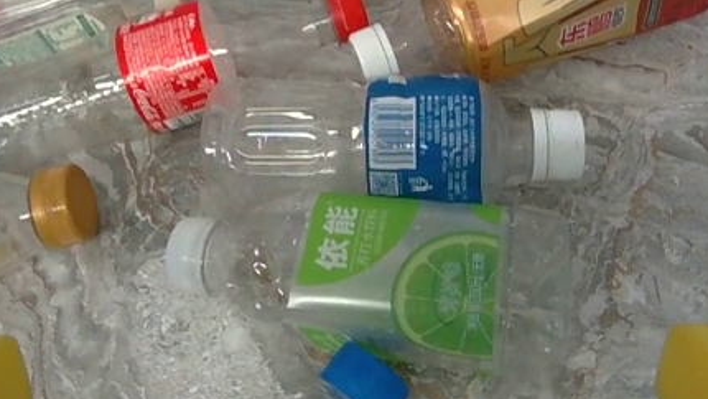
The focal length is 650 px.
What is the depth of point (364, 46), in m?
0.309
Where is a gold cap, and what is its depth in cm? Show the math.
Position in the image: (61, 195)
Edge pixels: (57, 168), (70, 244)
Apparent size = √((70 − 57)² + (244 − 168)²) = 77 px
Real size ≈ 3.7 cm
Depth = focal length × real size ÷ apparent size = 650 × 3.7 ÷ 77 = 31.2 cm
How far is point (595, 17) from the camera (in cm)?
30.1
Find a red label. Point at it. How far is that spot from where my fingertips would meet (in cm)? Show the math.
Where the fingertips would meet: at (343, 361), depth ≈ 9.3 cm
Red label: at (167, 68), depth ≈ 31.8 cm
Ahead = object depth − fingertip depth = 31.8 − 9.3 = 22.5 cm
Right of the fingertips ≈ -8.5 cm
Down from the fingertips ≈ -6.0 cm
Straight-line distance = √(ahead² + right² + down²) = √(22.5² + (-8.5)² + (-6.0)²) = 24.8 cm
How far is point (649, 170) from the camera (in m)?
0.293
